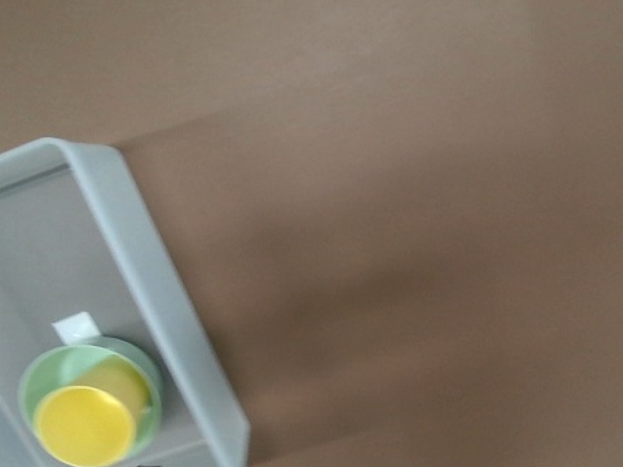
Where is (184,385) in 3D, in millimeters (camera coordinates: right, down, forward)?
(-99, 120, 422)

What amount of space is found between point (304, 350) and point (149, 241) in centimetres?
17.7

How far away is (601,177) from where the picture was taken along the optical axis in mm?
462

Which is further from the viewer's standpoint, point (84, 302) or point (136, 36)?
point (84, 302)

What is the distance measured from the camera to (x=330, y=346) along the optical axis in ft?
1.69

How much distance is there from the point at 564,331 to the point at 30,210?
0.51m

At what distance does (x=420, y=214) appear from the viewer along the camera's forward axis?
47.9 cm

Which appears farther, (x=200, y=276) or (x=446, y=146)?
(x=200, y=276)

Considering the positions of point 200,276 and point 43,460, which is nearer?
point 200,276

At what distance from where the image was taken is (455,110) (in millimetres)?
457

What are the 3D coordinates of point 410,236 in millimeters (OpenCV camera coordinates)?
(91, 4, 485)

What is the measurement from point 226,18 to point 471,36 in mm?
201

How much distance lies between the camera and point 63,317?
0.52 meters

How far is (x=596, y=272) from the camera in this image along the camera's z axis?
0.48m

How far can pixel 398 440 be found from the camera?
21.06 inches

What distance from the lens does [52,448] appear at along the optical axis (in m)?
0.43

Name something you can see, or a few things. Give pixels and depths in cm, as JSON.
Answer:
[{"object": "bowl", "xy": [50, 378], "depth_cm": 45.8}, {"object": "cup", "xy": [87, 423], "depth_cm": 42.4}]

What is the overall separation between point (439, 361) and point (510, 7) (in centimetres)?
32.3
